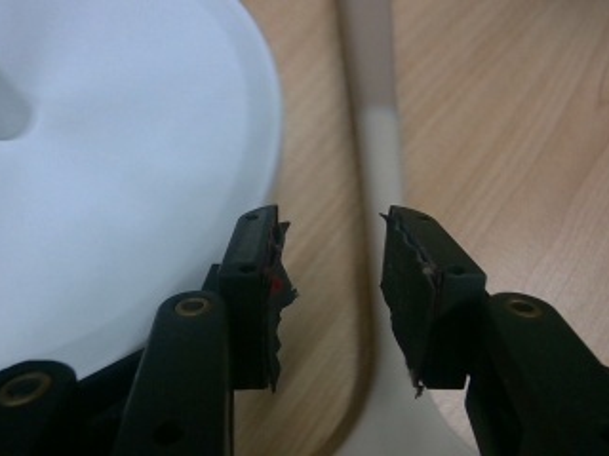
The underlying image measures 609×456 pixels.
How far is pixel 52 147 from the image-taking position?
0.153 m

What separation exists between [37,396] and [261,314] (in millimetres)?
36

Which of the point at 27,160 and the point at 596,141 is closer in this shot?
the point at 27,160

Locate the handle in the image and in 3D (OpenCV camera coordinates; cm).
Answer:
(372, 114), at (2.5, -4.2, 15.4)

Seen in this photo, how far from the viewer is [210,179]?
150mm

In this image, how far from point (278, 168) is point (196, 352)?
106 mm

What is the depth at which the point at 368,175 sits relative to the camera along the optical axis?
15.0cm

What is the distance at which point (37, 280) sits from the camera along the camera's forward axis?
0.445 ft

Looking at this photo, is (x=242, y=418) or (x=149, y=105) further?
(x=149, y=105)

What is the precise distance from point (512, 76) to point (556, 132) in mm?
31

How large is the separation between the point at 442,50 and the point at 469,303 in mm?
152

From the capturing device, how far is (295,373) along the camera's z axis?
0.137 metres

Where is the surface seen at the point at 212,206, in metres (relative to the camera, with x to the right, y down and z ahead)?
(-0.033, -0.008, 0.147)

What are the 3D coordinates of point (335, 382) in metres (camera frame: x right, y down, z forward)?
(0.010, 0.051, 0.137)

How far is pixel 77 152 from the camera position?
152mm

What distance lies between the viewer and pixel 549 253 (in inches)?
6.10

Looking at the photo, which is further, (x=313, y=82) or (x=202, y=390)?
(x=313, y=82)

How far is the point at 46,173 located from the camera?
14.9cm
